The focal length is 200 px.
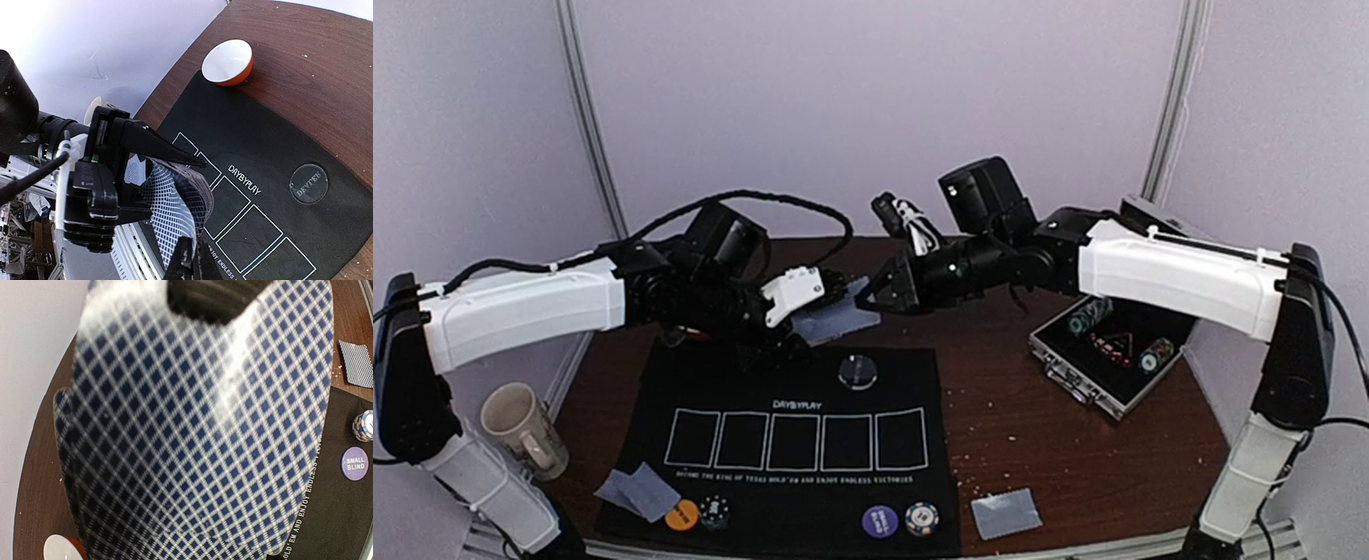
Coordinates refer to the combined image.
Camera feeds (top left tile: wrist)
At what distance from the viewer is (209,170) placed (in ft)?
1.217

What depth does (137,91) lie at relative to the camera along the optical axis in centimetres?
64.6

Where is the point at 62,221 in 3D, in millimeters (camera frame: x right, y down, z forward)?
(-54, 35, 67)

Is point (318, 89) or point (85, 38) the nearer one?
point (318, 89)

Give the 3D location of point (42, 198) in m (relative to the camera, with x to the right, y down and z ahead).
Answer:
(-0.650, 0.264, 0.685)

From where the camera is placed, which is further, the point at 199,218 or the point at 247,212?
the point at 247,212

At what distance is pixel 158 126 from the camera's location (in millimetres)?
506

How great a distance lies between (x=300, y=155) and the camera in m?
0.279

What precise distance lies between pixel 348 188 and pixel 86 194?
0.308 m

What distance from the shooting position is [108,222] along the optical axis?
76mm

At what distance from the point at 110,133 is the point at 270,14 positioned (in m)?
0.522

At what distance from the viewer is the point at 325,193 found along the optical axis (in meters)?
0.232

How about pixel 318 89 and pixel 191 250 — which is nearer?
pixel 191 250

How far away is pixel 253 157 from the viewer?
1.082 feet

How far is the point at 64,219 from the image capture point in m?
0.067

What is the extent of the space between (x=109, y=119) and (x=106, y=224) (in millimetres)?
92

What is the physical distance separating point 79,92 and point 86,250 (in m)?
0.508
